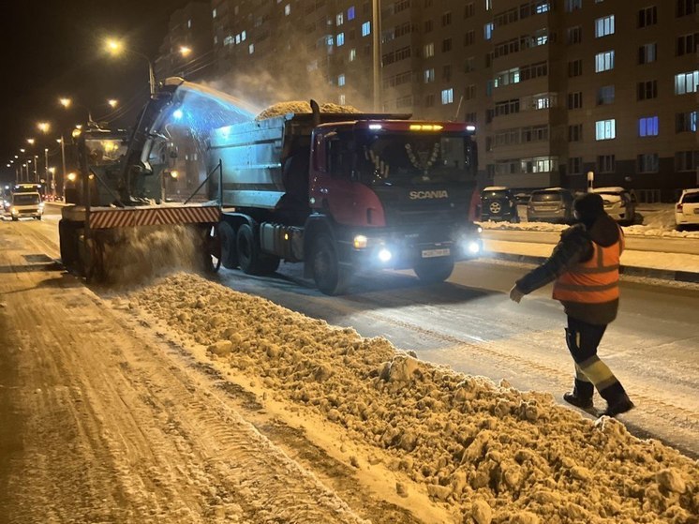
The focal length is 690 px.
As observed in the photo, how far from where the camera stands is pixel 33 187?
47.8m

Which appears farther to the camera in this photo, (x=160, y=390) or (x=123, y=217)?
(x=123, y=217)

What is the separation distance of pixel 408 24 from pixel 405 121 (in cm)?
6043

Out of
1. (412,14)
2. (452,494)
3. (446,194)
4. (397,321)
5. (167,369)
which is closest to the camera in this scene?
(452,494)

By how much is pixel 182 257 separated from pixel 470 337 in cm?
765

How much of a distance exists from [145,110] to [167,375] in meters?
9.76

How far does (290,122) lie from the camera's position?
12555mm

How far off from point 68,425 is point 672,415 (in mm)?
4742

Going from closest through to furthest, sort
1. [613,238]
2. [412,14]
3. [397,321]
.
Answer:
[613,238] → [397,321] → [412,14]

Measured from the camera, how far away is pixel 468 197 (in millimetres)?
11516

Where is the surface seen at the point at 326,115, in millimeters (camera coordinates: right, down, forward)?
(-426, -2710, 12703)

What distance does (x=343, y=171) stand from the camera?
10.9 m

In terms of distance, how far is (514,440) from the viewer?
4445 mm

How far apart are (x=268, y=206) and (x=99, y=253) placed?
344 centimetres

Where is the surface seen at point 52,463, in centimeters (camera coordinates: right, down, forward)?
(-200, 136, 463)

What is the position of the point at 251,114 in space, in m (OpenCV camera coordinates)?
(-2.19, -3.30, 15.35)

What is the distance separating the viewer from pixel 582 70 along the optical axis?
5088cm

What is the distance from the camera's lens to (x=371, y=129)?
10781 millimetres

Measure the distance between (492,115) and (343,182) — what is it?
5149cm

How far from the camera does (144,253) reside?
13703 millimetres

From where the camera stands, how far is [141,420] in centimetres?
538

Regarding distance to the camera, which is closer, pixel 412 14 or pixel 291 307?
pixel 291 307

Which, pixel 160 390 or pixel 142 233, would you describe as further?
pixel 142 233
